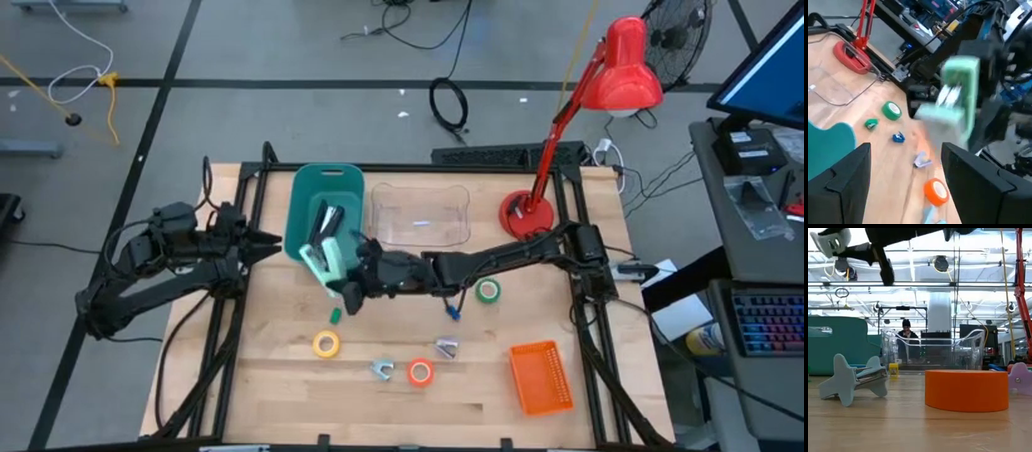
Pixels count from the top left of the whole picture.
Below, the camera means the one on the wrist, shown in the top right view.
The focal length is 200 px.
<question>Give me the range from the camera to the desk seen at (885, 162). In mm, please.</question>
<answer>463 millimetres</answer>
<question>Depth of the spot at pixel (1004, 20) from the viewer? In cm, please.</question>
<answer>49.2 centimetres</answer>
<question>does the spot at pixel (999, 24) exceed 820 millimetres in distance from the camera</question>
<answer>no</answer>
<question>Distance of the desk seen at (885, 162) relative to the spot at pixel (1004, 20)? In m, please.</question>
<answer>0.424 metres</answer>
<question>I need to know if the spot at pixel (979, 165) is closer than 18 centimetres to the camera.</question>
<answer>yes</answer>
